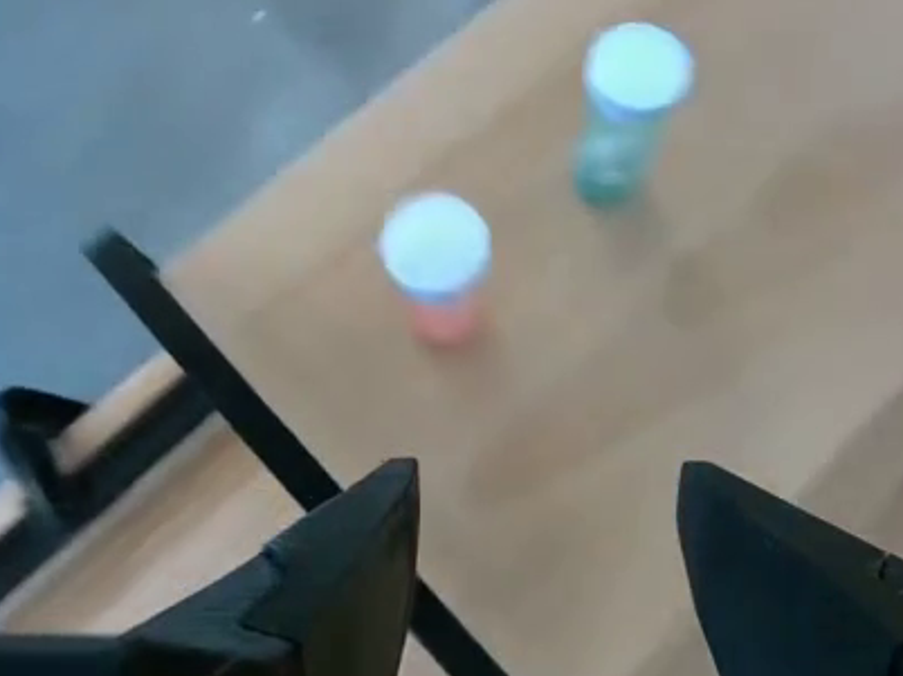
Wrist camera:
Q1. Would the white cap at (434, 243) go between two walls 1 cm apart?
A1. no

